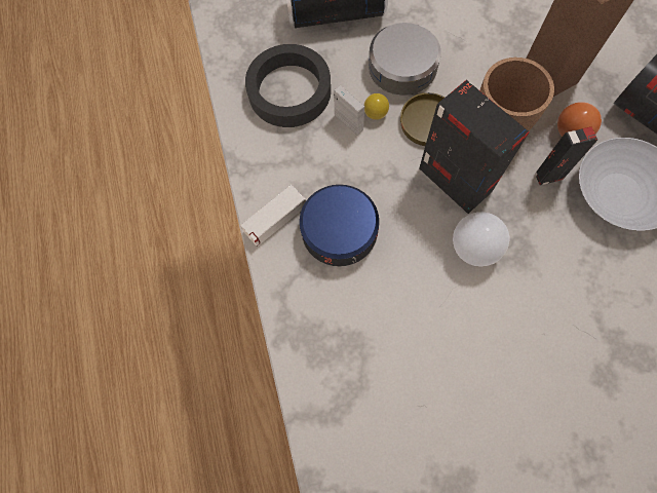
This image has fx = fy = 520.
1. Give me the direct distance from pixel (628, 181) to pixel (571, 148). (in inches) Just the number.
5.0
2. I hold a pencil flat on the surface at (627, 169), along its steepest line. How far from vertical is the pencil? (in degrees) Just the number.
61
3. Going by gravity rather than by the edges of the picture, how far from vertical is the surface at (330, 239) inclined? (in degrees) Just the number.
90
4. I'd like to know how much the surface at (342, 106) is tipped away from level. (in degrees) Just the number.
89
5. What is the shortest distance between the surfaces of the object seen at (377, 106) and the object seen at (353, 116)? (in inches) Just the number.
0.5
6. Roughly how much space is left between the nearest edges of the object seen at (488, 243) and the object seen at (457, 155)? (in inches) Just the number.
0.5
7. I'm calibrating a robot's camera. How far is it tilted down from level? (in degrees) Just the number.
71
